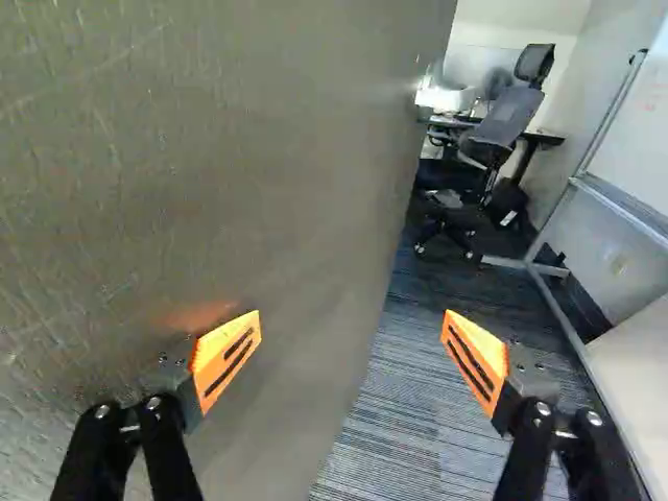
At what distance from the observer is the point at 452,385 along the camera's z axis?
1025 mm

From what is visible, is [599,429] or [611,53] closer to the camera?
[599,429]

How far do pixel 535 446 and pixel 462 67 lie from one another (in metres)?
2.811

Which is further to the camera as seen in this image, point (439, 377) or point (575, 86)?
point (575, 86)

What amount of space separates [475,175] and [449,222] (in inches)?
21.84

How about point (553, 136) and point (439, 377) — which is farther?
point (553, 136)

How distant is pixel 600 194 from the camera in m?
1.098

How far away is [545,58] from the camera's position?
1291 millimetres

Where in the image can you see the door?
(209, 147)

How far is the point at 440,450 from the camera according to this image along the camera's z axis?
0.838 m

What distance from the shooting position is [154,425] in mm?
95

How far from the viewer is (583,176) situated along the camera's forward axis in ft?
4.109

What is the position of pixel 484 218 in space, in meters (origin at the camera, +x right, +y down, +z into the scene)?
(1.342, -0.386, 2.351)

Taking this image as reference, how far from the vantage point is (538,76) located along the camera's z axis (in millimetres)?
1358

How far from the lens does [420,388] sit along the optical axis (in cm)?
100.4

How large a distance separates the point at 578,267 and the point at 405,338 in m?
1.268

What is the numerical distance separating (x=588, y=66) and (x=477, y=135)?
3.633ft

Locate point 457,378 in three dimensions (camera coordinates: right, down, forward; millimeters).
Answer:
(487, 505, 1052)
